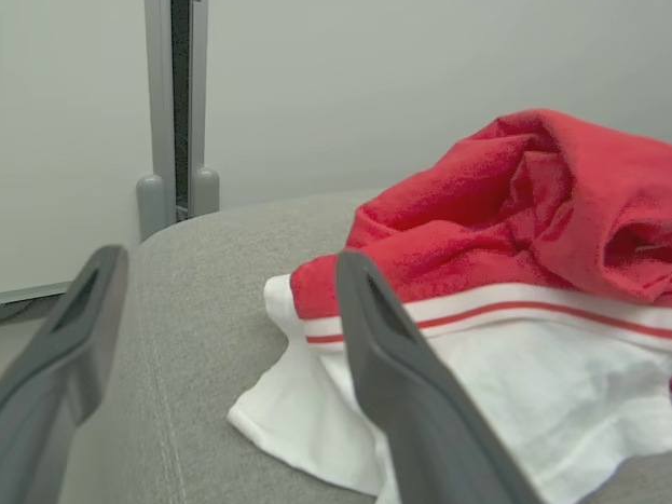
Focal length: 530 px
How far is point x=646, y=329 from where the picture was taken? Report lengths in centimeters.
Point x=646, y=329 sits about 22.0cm away.
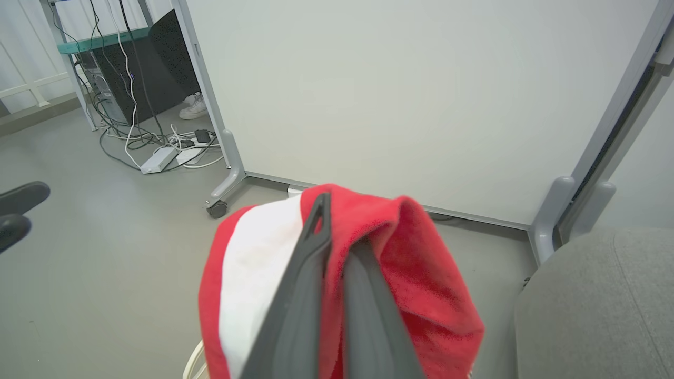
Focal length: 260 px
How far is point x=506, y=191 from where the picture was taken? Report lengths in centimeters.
Point x=506, y=191 sits about 63.0cm away.
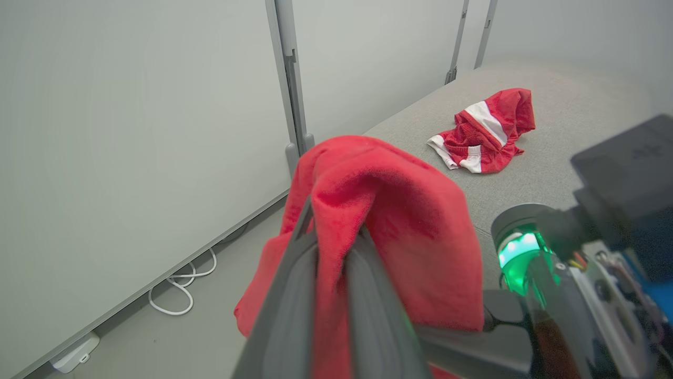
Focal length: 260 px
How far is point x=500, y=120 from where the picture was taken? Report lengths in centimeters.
Point x=500, y=120 sits about 42.0cm away.
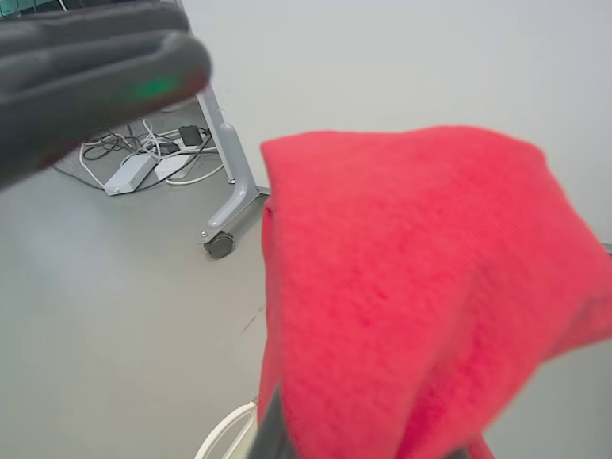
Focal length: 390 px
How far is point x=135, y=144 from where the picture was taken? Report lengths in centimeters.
Point x=135, y=144 sits about 149.3cm away.
